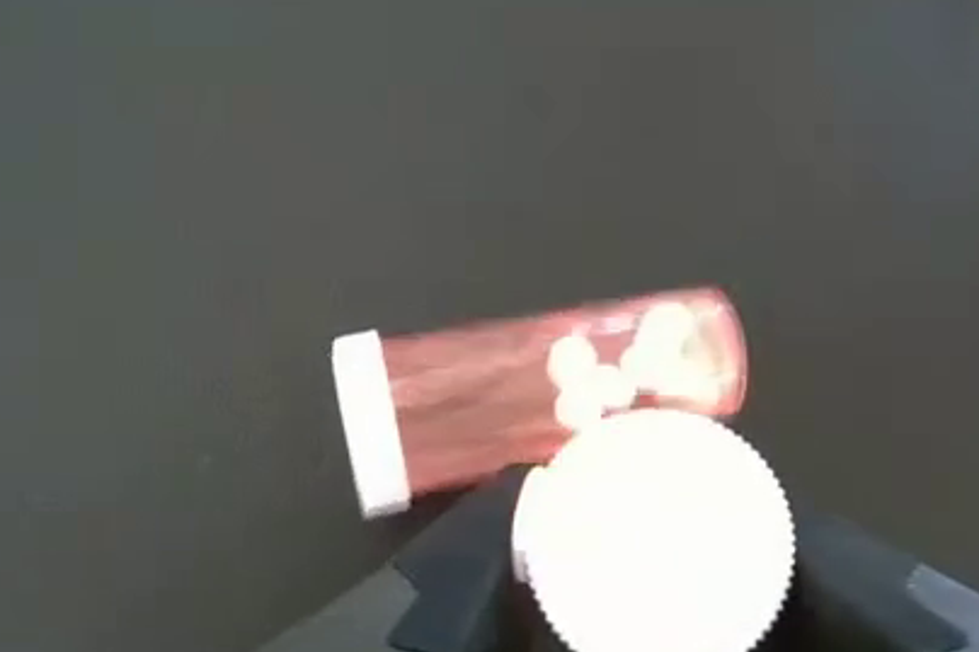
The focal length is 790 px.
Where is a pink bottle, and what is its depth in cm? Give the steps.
Location: (464, 401)
Endpoints: (346, 428), (742, 349)
Span in the image = sqrt((742 - 346)^2 + (428 - 349)^2) = 404 px
True span ≈ 6.4 cm
Distance = focal length * true span / span in the image = 790 * 6.4 / 404 = 12.5 cm
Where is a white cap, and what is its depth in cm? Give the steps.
Location: (362, 381)
Endpoints: (352, 336), (387, 512)
Span in the image = sqrt((387 - 352)^2 + (512 - 336)^2) = 179 px
True span ≈ 2.7 cm
Distance = focal length * true span / span in the image = 790 * 2.7 / 179 = 11.9 cm
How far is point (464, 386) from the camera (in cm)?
12.1
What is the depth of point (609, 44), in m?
0.155
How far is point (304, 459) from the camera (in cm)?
13.4
